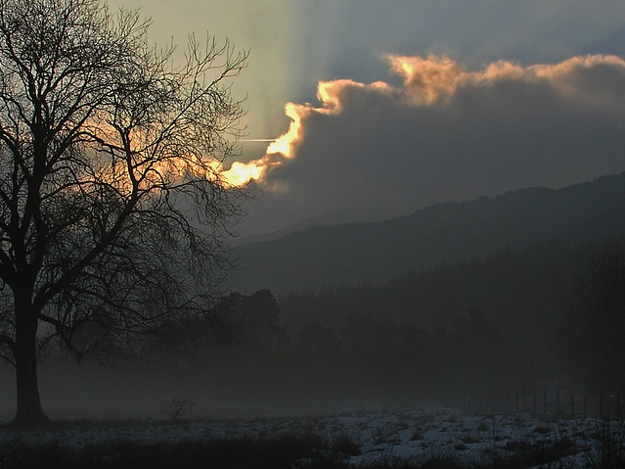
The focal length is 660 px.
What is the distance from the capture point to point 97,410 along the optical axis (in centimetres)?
5677

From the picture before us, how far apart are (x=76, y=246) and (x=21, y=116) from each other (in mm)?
4341

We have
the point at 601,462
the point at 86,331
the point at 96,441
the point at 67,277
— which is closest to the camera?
the point at 601,462

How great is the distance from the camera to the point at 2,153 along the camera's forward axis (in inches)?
824

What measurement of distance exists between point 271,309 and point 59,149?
171 feet

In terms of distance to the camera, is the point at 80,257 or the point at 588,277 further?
the point at 588,277

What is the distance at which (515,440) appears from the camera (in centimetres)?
1417

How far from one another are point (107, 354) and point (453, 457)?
13.7 m

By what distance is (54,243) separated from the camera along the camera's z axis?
20.5 m

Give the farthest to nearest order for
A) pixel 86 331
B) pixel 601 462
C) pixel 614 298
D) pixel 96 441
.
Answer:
pixel 614 298, pixel 86 331, pixel 96 441, pixel 601 462

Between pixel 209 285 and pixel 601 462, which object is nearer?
pixel 601 462

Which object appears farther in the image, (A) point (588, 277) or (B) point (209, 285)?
(A) point (588, 277)

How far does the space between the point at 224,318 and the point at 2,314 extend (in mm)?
6958

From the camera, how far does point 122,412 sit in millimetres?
59064

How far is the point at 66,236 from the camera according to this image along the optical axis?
20.6 m

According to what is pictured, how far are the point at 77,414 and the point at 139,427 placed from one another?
112 feet

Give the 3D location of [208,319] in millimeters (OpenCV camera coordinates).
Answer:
(-3393, 2793, 21598)

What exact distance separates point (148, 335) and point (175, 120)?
22.4 feet

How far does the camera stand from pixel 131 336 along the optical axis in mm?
21194

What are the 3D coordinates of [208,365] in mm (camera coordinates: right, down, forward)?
(-11926, 15083, 75812)

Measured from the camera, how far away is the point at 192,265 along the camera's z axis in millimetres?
21306

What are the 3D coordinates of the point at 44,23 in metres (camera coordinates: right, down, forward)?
(-8.09, -6.32, 20.16)

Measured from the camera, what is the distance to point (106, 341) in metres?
21.6
